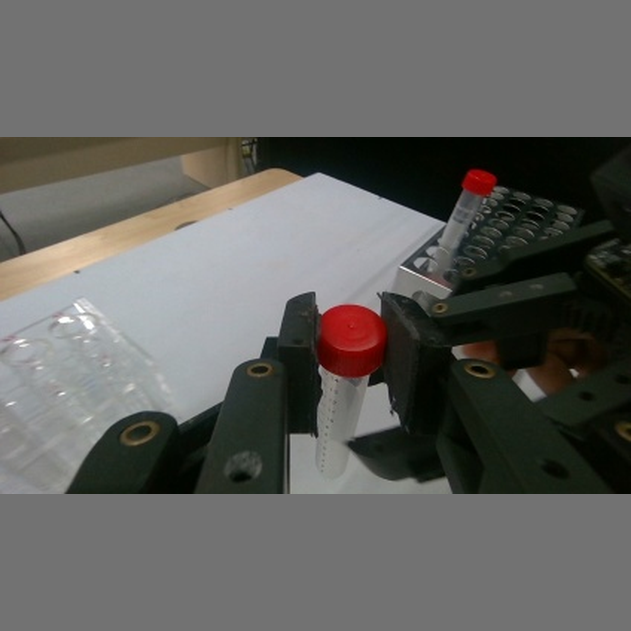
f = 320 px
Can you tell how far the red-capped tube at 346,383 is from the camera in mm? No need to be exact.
102 millimeters
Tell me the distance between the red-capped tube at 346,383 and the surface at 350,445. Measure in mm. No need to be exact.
22 millimeters
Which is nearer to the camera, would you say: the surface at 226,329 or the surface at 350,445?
the surface at 350,445
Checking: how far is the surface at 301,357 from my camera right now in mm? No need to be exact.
77 millimeters
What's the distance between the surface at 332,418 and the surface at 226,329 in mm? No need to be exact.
189 millimeters
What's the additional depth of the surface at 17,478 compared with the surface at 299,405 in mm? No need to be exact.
86 millimeters
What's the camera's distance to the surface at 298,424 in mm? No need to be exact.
82 millimeters
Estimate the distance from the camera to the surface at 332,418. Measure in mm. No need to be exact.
122 millimeters
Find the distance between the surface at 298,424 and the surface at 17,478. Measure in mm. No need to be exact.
181 millimeters
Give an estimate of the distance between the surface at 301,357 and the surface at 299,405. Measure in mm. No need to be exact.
13 millimeters
